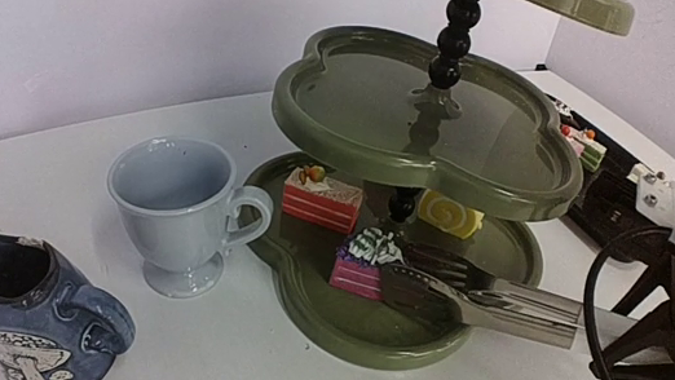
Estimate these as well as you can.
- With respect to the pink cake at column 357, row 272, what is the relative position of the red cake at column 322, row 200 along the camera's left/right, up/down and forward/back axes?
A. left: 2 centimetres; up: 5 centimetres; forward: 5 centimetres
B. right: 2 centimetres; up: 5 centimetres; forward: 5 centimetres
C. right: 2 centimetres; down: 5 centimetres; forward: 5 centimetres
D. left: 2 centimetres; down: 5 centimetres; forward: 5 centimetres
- A
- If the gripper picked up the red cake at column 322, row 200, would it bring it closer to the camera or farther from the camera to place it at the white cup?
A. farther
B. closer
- B
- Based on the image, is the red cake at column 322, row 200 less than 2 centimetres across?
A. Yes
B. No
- B
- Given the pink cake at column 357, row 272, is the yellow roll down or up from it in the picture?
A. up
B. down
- A
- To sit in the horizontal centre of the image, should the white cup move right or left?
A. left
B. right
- B
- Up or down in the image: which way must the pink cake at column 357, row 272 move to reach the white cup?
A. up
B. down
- A
